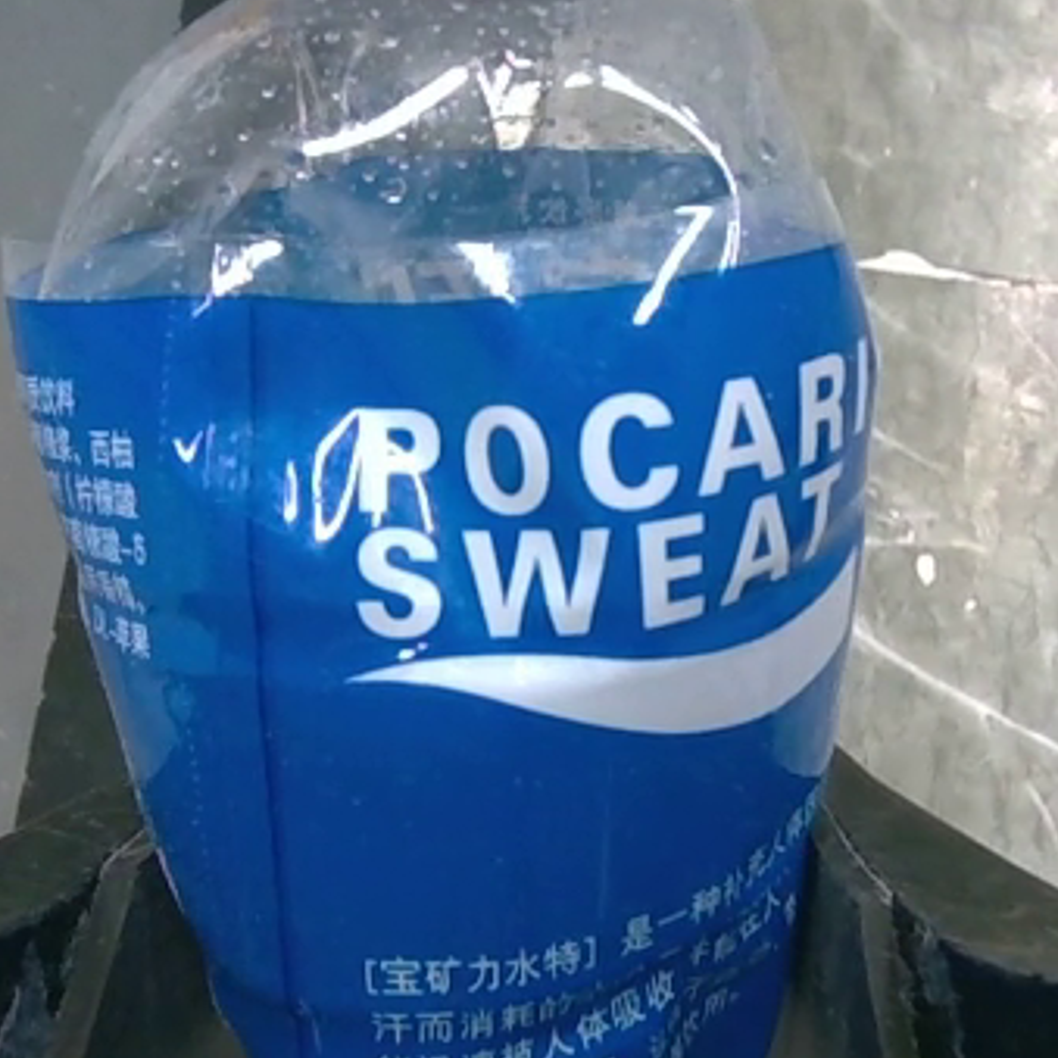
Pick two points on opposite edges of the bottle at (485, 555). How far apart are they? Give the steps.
Real size ≈ 4.8 cm
Edges: (76, 555), (856, 555)
Apparent size = 856 − 76 = 780 px
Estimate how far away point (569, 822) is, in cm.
6.9
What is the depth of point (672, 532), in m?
0.07
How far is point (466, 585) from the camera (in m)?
0.06
